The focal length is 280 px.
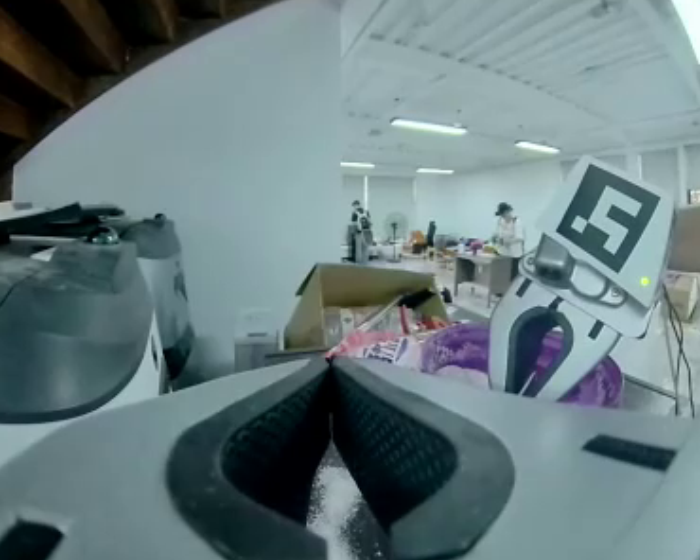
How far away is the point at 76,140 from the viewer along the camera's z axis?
855 millimetres

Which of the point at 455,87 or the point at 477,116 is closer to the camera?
the point at 455,87

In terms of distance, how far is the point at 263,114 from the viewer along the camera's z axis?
1.170 m

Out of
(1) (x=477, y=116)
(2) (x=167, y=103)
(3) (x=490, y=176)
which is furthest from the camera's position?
(3) (x=490, y=176)

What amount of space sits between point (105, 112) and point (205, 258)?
0.848 m

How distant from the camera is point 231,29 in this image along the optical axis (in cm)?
97.0

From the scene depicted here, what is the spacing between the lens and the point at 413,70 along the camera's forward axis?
85.26 inches

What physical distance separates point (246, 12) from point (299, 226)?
1138 mm

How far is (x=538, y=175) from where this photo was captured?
483.4cm

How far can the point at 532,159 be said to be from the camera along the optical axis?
483.6cm

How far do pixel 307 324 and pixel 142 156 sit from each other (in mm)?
1036

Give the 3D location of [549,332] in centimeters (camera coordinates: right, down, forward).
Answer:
(15.8, 4.7, 21.1)

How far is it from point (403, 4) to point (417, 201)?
4819mm

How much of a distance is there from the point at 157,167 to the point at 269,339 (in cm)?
90.5

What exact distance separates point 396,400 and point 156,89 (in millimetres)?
1509

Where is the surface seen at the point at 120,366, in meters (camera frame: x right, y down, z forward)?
(-0.221, 0.096, 0.235)

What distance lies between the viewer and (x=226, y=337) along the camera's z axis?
137.7 centimetres

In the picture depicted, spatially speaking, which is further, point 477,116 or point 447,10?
point 477,116

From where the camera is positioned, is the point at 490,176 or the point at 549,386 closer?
the point at 549,386

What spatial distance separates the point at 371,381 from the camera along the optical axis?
0.094 metres

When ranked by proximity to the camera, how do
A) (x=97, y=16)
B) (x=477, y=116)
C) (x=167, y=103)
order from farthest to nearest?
(x=477, y=116) > (x=167, y=103) > (x=97, y=16)

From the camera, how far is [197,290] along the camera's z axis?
4.122 feet

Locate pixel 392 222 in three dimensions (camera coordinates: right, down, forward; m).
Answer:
(0.887, -1.162, 5.770)
